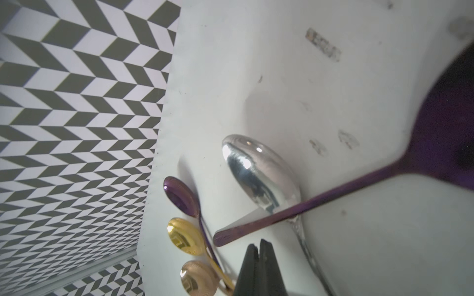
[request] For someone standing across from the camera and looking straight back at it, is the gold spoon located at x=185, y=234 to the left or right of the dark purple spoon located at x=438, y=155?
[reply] right
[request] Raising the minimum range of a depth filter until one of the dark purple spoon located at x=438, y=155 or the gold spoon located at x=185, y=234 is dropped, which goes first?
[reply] the dark purple spoon
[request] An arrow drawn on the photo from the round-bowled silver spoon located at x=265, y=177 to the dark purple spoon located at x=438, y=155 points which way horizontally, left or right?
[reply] right
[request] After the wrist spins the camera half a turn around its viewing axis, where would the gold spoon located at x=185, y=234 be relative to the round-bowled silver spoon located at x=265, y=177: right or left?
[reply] right
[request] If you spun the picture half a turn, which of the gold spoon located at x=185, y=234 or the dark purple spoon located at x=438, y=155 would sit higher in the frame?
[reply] the gold spoon
